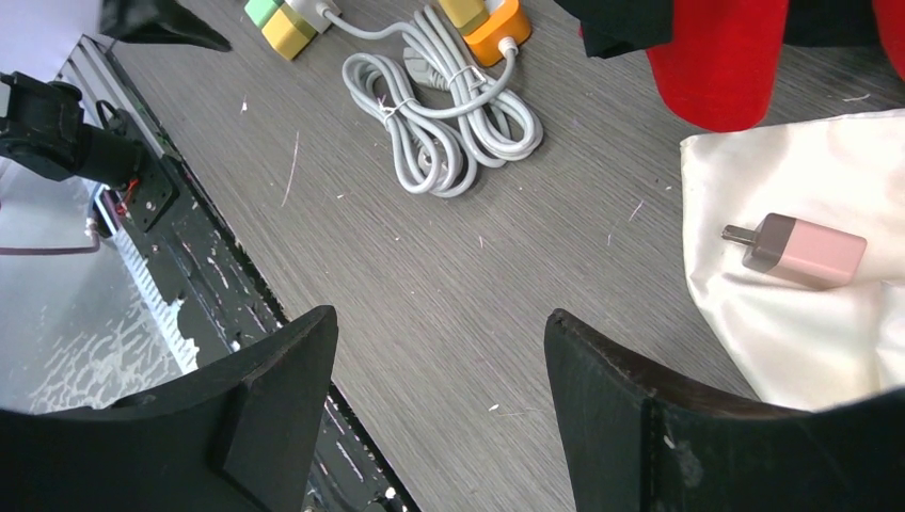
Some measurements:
Depth-wise, along the approach, the yellow plug at 507,24 lies in front of the fingers by 28.2 cm.
The lateral move that lines the hand up with the yellow plug at 507,24 is 5.0 cm to the right.
